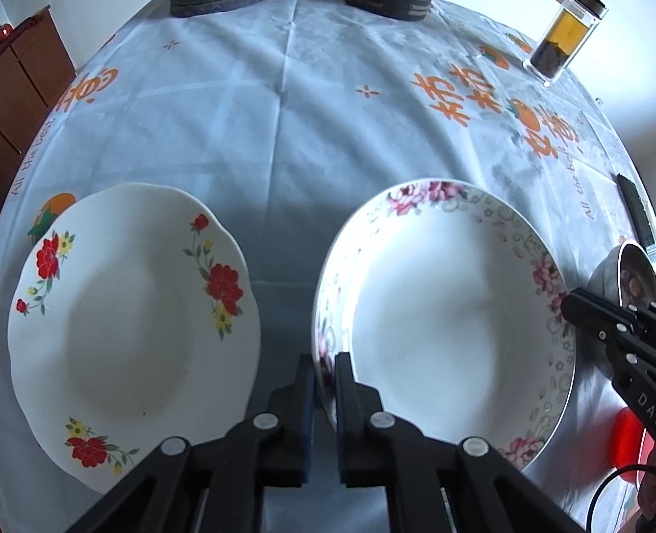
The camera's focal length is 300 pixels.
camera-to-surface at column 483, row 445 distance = 6.1 centimetres
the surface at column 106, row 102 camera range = 21.4 centimetres
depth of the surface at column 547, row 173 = 24.8 centimetres
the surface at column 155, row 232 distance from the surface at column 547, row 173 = 35.9 centimetres
